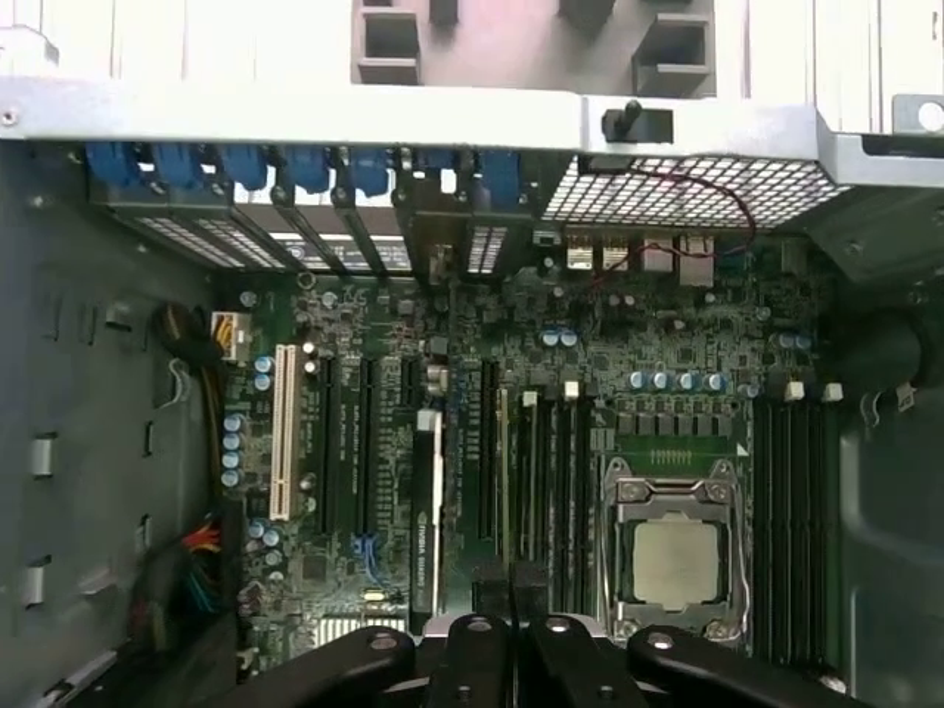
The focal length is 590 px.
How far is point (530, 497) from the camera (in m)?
0.299
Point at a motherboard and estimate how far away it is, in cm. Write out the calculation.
Location: (555, 416)
Edges: (224, 469), (782, 442)
Size in pixels = √((782 − 224)² + (469 − 442)²) = 559 px
Actual size ≈ 28.7 cm
Distance = focal length × actual size / size in pixels = 590 × 28.7 / 559 = 30.3 cm
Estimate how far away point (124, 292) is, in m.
0.218
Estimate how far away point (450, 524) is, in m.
0.300
